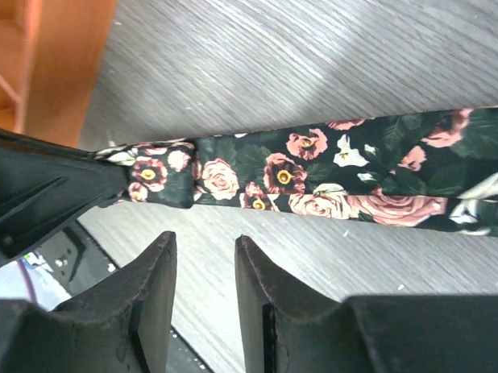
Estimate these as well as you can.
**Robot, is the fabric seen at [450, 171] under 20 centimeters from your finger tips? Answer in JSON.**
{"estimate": true}

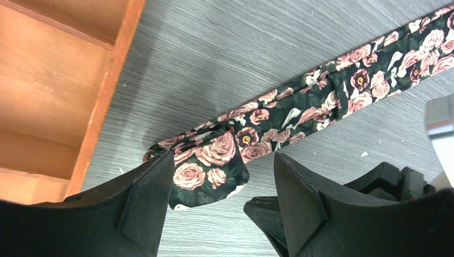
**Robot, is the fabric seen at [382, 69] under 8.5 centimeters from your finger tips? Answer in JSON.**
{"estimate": false}

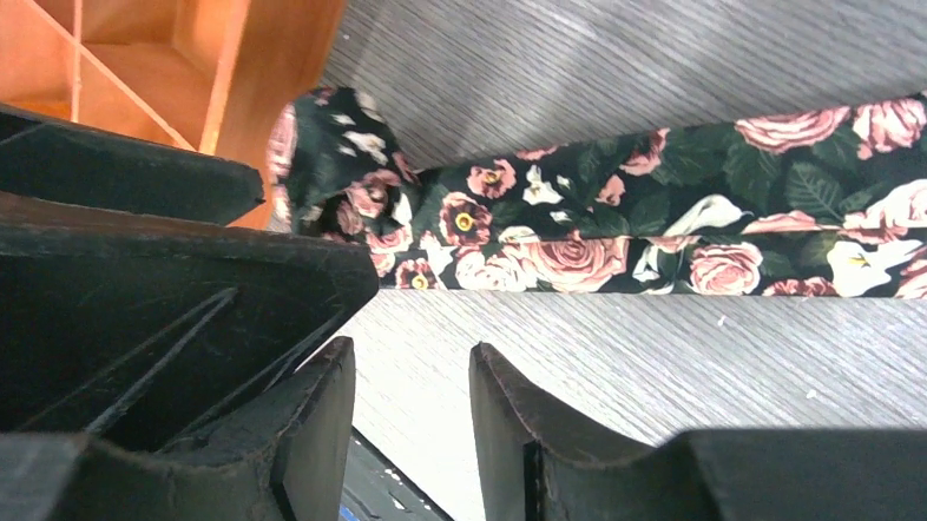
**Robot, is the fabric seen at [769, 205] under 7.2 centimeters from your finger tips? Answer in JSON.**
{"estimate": false}

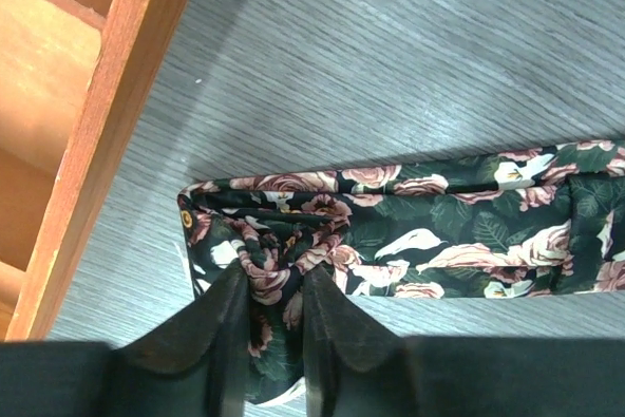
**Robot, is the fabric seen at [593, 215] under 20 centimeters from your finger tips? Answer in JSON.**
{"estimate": true}

